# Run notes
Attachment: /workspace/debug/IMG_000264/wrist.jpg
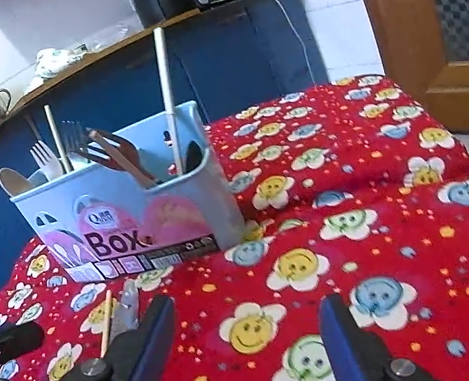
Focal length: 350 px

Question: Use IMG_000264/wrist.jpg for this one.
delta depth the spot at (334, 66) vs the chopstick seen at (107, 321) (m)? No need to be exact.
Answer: 1.26 m

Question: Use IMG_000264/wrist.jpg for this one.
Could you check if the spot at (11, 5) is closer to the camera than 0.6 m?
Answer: no

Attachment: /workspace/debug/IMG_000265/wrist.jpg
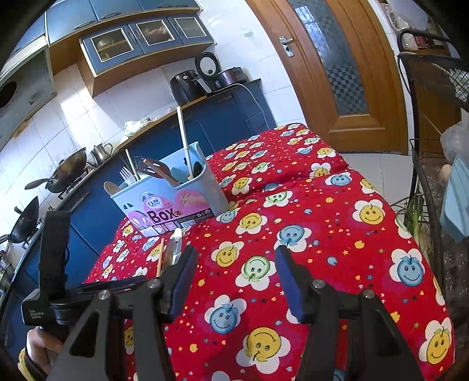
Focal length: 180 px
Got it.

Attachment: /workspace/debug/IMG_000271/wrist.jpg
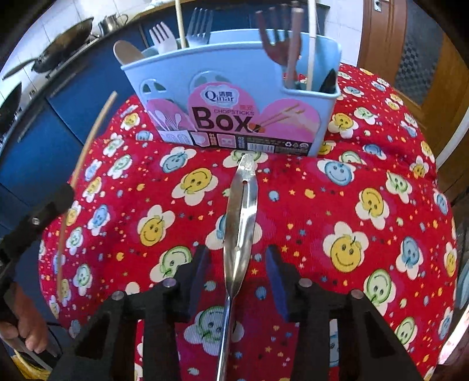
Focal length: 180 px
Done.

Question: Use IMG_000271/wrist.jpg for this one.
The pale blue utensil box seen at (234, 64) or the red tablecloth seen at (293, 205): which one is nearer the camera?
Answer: the pale blue utensil box

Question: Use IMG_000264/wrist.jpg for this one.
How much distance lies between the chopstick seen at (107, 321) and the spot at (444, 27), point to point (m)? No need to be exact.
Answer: 1.42 m

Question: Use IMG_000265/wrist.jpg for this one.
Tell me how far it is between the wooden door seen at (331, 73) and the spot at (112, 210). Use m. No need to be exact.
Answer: 1.56 m

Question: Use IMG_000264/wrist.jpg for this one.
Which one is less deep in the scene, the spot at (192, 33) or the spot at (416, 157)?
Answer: the spot at (416, 157)

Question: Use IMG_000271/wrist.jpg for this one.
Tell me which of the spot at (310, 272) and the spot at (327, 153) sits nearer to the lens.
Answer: the spot at (310, 272)

